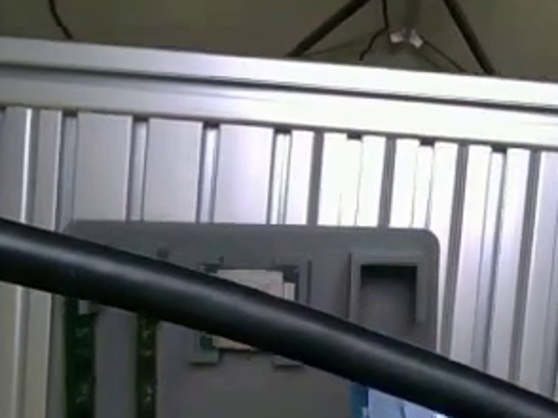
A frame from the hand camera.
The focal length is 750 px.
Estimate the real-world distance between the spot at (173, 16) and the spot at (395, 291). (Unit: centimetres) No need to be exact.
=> 102 centimetres
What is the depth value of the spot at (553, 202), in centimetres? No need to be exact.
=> 41 centimetres
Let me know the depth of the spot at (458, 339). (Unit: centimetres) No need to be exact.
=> 41 centimetres
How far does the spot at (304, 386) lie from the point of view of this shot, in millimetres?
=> 404 millimetres
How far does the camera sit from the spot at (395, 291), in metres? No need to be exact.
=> 0.40 metres
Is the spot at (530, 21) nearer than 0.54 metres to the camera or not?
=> no
